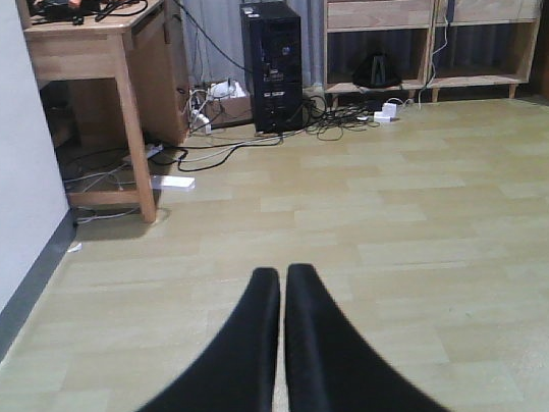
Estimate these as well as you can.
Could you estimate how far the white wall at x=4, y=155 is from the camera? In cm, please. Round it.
~138 centimetres
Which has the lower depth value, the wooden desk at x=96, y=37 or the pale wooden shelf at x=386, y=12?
the wooden desk
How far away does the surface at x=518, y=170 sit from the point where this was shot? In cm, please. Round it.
~214 centimetres
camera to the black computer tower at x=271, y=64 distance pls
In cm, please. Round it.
~246 centimetres
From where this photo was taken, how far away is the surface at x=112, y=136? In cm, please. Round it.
~254 centimetres
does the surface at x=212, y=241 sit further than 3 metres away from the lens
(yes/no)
no
